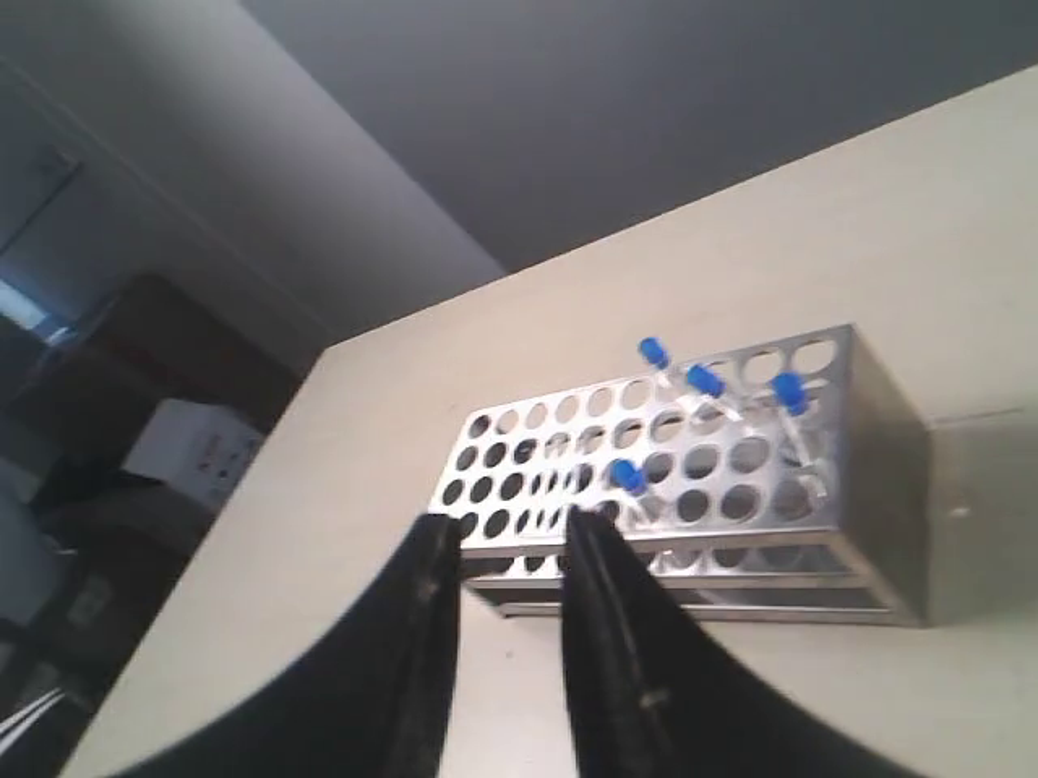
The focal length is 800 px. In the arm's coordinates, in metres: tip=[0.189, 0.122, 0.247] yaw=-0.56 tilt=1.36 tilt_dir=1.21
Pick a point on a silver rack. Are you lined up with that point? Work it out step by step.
Silver rack: pixel (766, 535)
Where the gripper would land if lowered straight down: below the image
Offset right in the image ≈ -0.027 m
Offset up in the image ≈ 0.145 m
Image right, in the arm's axes = (cos(yaw), sin(yaw)) = (cos(-0.56), sin(-0.56)) = (0.847, -0.531)
Image up, in the arm's axes = (-sin(yaw), cos(yaw)) = (0.531, 0.847)
Move = offset right × image right + offset up × image up = -0.027 × (0.847, -0.531) + 0.145 × (0.531, 0.847) = (0.054, 0.137) m
Goal = tip + move = (0.189, 0.122) + (0.054, 0.137) = (0.243, 0.259) m
Distance to move = √(0.054² + 0.137²) = 0.147 m
Lined up (within 0.02 m)? 0.147 ≥ 0.02, so no
